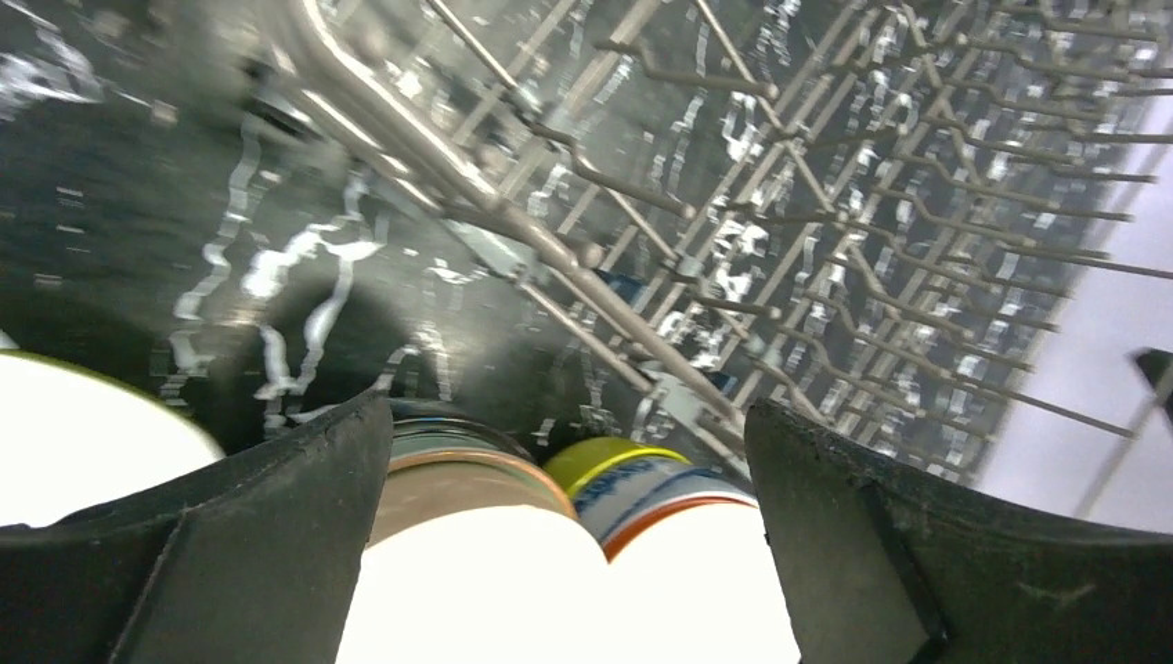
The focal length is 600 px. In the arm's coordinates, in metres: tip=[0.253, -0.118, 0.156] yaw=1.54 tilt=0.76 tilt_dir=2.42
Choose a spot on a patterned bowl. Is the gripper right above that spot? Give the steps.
Patterned bowl: pixel (643, 477)
Where the gripper would land: (403, 291)
Offset right in the image ≈ 0.085 m
Offset up in the image ≈ -0.084 m
Image right, in the arm's axes = (cos(yaw), sin(yaw)) = (cos(1.54), sin(1.54)) = (0.031, 1.000)
Image up, in the arm's axes = (-sin(yaw), cos(yaw)) = (-1.000, 0.031)
Move = offset right * image right + offset up * image up = 0.085 * (0.031, 1.000) + (-0.084) * (-1.000, 0.031) = (0.087, 0.082) m
Target = tip + move = (0.253, -0.118) + (0.087, 0.082) = (0.340, -0.036) m
Distance to move = sqrt(0.087^2 + 0.082^2) = 0.120 m
Lined up (within 0.02 m)? 0.120 >= 0.02, so no
